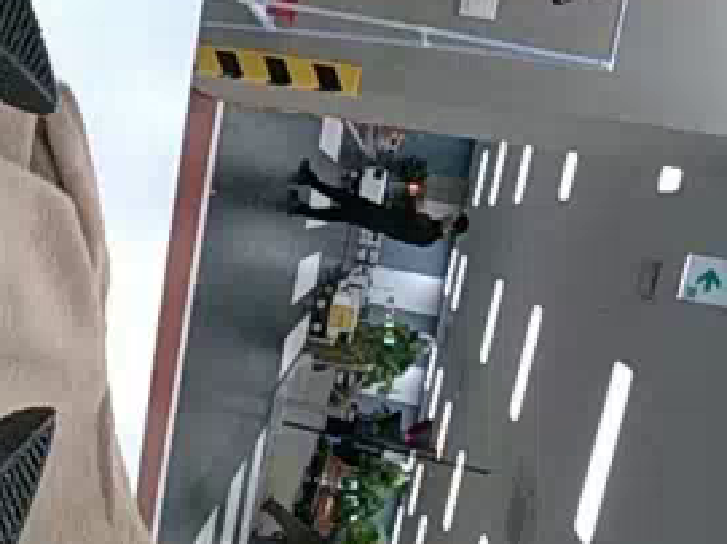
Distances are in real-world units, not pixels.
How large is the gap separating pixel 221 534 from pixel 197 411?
1.99 meters

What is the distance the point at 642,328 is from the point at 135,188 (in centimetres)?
410.0

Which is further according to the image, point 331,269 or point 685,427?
point 331,269

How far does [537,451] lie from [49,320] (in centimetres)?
582.8

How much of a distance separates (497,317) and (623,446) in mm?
4647

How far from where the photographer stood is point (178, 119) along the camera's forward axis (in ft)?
1.80

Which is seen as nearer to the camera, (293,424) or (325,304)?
(293,424)

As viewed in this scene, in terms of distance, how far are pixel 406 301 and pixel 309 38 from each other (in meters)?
10.25

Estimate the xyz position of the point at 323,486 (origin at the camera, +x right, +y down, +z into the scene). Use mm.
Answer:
(-730, 3784, 10299)

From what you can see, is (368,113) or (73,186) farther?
(368,113)

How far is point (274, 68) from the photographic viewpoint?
83.45 inches

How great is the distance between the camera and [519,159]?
357.92 inches

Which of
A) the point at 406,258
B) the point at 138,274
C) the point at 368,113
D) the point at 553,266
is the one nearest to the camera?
the point at 138,274

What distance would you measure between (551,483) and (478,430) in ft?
10.84

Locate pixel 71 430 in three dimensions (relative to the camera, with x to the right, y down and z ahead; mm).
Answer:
(-197, 107, 372)

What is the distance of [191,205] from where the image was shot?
291.9 centimetres

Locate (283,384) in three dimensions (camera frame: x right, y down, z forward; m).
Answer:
(-0.986, 1.365, 7.010)

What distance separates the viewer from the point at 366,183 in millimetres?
10628

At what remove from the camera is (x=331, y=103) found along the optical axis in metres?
2.48

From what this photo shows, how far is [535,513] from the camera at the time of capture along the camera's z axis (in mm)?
5337

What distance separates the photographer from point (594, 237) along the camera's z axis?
17.405 feet

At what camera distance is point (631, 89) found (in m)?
2.04

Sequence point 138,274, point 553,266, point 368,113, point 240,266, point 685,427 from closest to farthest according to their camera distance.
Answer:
1. point 138,274
2. point 368,113
3. point 685,427
4. point 240,266
5. point 553,266
